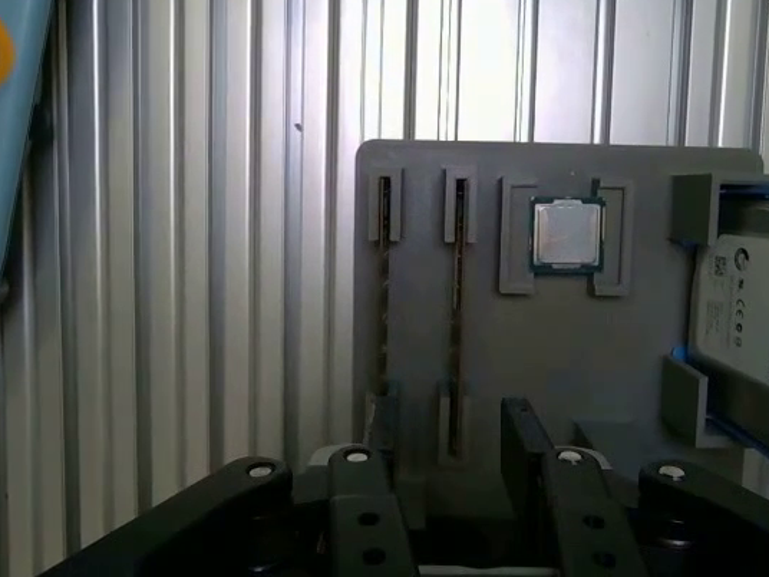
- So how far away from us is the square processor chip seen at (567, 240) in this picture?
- around 275 millimeters
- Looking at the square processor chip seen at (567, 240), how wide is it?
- around 34 millimeters
